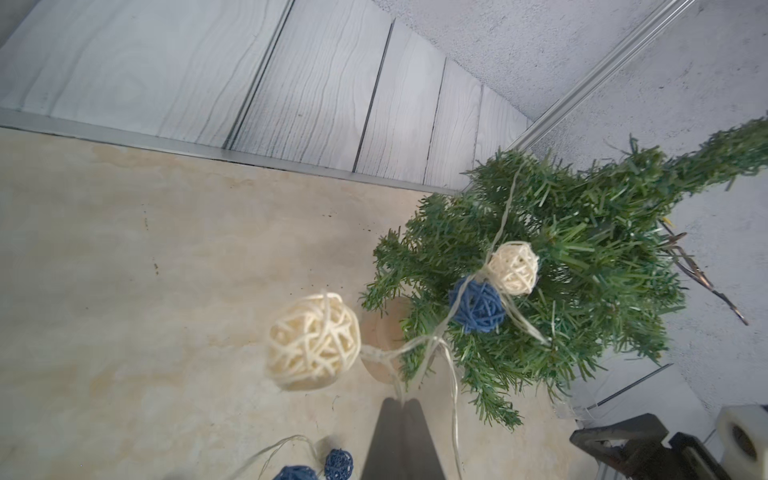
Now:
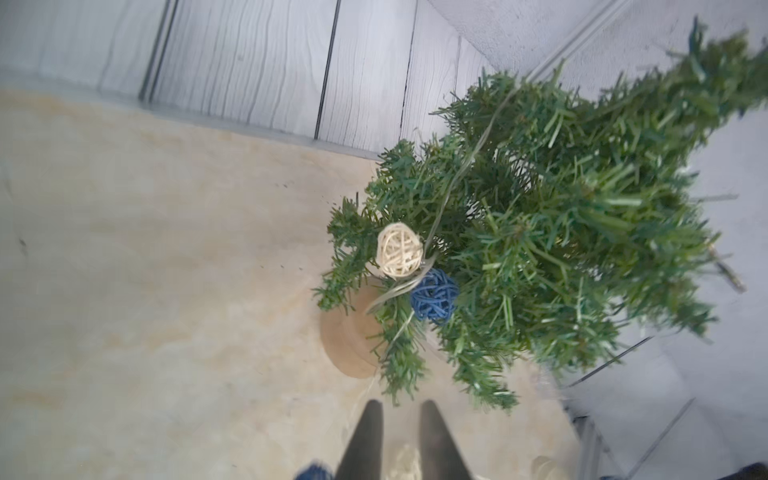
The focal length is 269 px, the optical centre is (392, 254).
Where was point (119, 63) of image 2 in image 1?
[214, 126]
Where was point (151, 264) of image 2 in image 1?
[234, 282]
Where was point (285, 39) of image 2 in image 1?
[336, 98]
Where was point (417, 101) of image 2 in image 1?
[443, 138]
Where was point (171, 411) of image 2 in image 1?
[250, 397]
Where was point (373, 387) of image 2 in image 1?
[396, 390]
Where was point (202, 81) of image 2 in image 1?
[270, 133]
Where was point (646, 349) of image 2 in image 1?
[666, 376]
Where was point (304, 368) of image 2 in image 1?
[344, 371]
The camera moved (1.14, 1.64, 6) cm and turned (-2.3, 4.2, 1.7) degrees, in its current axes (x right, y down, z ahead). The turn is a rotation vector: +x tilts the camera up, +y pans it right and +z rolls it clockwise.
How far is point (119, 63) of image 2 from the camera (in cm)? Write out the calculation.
Match in image 1: (214, 126)
Lens distortion: small, but non-square pixels can throw off triangulation
Estimated depth ≈ 28.3 cm
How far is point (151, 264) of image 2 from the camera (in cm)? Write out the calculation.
Match in image 1: (234, 282)
Lens distortion: small
Corrected for the turn = (234, 282) rotated by (2.3, -4.2, -1.7) degrees = (208, 277)
Shift in x = 208 − 151 = 57 px
Pixels from centre = 208 − 392 = -184 px
Depth = (focal length × move right − pixels from centre × move ahead) / shift = (269 × 1.14 − (-184) × 6) / 57 = (306.66 − (-1104)) / 57 = 1410.66 / 57 = 24.7 cm
